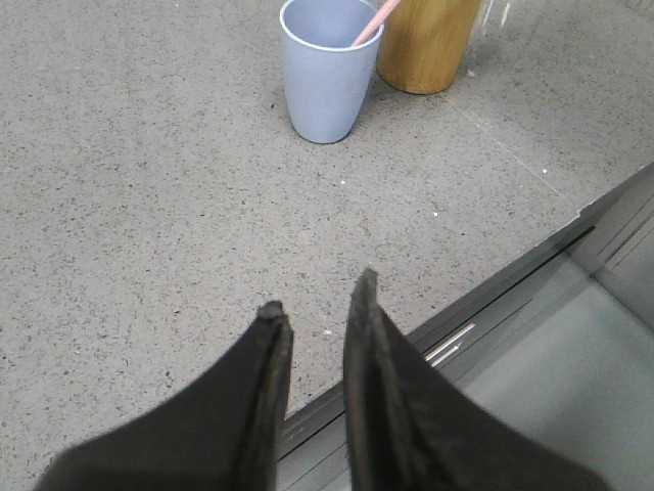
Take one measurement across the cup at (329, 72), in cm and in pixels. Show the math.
True size ~ 7.0 cm
Opposite edges: (283, 72), (373, 72)
Size in pixels = 373 - 283 = 90 px
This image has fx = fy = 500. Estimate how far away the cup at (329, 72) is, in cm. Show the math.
Distance from the camera = focal length * true size / size in pixels = 500 * 7.0 / 90 = 38.9 cm
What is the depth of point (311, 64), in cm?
36.6
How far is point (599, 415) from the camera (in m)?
1.256
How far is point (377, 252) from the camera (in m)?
0.383
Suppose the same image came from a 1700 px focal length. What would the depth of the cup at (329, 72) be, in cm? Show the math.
Distance from the camera = focal length * true size / size in pixels = 1700 * 7.0 / 90 = 132.2 cm
